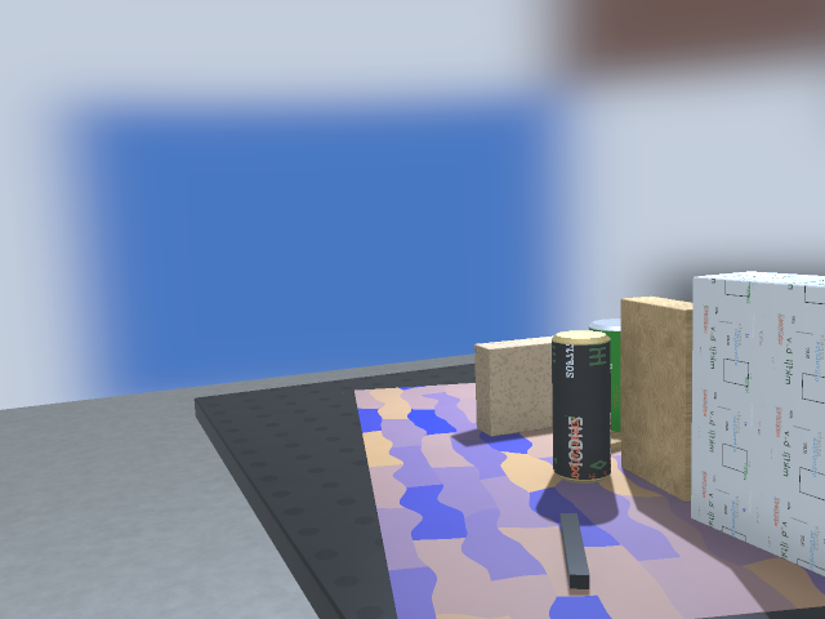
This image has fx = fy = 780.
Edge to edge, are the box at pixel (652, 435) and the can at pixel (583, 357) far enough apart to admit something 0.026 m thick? no
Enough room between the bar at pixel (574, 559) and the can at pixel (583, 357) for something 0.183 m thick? no
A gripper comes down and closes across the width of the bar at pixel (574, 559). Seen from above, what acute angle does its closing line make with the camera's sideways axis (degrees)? 8°
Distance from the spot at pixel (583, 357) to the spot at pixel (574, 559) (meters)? 0.205 m
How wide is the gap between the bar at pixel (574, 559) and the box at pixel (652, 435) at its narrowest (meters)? 0.106 m
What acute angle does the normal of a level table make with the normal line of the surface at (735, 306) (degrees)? 90°
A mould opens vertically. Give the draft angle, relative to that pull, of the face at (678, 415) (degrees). 0°
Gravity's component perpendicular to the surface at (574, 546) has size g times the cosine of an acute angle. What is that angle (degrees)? 0°
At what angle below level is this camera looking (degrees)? 7°
